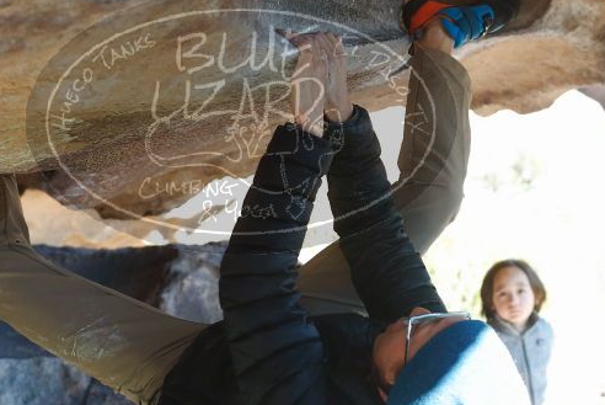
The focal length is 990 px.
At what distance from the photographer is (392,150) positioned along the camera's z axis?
2.45 meters

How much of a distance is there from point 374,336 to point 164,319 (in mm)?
607

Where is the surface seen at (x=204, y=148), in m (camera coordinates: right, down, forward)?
(-0.27, -0.15, 2.72)

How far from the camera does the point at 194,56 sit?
6.19ft

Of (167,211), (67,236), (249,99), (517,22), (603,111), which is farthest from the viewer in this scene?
(603,111)

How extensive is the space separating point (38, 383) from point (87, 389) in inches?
7.2

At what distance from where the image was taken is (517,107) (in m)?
3.77

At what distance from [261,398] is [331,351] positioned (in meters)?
0.21

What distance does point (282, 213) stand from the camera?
1642mm

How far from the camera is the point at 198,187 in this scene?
2955 mm

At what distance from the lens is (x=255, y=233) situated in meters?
1.65

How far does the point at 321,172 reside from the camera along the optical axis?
1.70 metres

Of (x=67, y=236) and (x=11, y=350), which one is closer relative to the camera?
(x=11, y=350)

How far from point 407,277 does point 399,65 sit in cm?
94

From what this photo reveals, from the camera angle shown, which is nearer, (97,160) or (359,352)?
(359,352)

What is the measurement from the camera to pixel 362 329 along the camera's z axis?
189 cm

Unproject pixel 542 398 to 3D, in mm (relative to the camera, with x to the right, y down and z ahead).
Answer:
(952, 776, 3967)

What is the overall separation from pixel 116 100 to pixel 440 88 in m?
0.79

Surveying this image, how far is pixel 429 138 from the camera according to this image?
2302 mm

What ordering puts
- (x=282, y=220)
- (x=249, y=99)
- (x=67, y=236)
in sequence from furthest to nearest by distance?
(x=67, y=236) > (x=249, y=99) > (x=282, y=220)

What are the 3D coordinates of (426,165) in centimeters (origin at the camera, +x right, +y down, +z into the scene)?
(28, -8, 229)

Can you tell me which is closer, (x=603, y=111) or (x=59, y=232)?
(x=59, y=232)

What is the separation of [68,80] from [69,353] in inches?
28.3
